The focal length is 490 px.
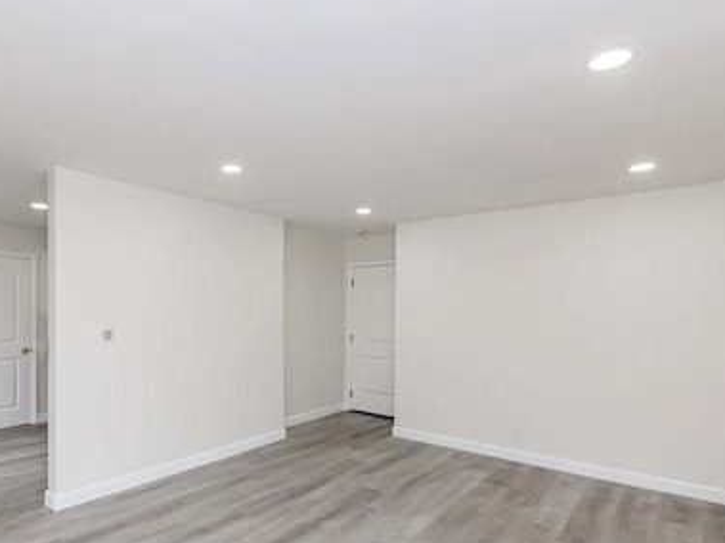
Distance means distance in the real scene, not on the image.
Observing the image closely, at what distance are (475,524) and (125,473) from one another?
270 centimetres

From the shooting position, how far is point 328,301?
682 centimetres

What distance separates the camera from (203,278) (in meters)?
4.51

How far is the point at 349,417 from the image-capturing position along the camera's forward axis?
6.56 metres

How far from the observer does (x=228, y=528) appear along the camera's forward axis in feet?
10.1

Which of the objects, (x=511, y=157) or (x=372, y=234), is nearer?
(x=511, y=157)

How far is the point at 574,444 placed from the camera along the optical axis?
16.0ft

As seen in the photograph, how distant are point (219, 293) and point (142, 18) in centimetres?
330

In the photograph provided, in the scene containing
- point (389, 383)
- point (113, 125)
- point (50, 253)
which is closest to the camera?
point (113, 125)

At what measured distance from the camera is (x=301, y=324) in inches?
249

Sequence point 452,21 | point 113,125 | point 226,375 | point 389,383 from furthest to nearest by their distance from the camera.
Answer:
point 389,383 → point 226,375 → point 113,125 → point 452,21

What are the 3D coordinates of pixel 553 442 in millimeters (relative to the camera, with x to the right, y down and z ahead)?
(1736, 1645, 4958)

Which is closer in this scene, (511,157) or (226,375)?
(511,157)

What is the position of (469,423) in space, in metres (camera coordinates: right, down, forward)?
(1.07, 1.63, 5.37)

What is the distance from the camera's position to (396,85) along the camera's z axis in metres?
2.33

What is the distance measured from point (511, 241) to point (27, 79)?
445 cm

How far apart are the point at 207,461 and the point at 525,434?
311 centimetres

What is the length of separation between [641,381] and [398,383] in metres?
2.26

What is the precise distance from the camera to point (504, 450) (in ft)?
16.9

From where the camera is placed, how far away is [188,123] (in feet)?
8.53

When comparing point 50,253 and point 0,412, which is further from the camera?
point 0,412

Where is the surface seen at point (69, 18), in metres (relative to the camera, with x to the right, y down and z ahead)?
(-1.02, -0.88, 1.60)

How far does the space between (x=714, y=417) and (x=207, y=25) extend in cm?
466
